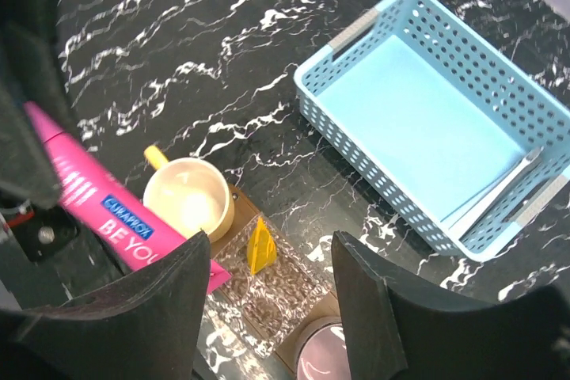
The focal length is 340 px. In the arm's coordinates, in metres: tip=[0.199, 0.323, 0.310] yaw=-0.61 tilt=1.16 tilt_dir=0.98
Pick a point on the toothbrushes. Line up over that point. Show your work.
Toothbrushes: at (499, 186)
Going straight down, the gripper lands at: (282, 267)
Offset right in the picture ~ 0.274 m
Offset up in the picture ~ 0.101 m
Picture right, in the arm's axes = (cos(yaw), sin(yaw)) = (cos(-0.61), sin(-0.61)) = (0.820, -0.573)
Picture up, in the arm's axes = (-sin(yaw), cos(yaw)) = (0.573, 0.820)
Move = offset right * picture right + offset up * picture up = 0.274 * (0.820, -0.573) + 0.101 * (0.573, 0.820) = (0.283, -0.074) m
Target = tip + move = (0.199, 0.323) + (0.283, -0.074) = (0.482, 0.249) m
Distance to move = sqrt(0.283**2 + (-0.074)**2) = 0.293 m
Lined up to begin with (within 0.02 m)? 0.293 >= 0.02, so no
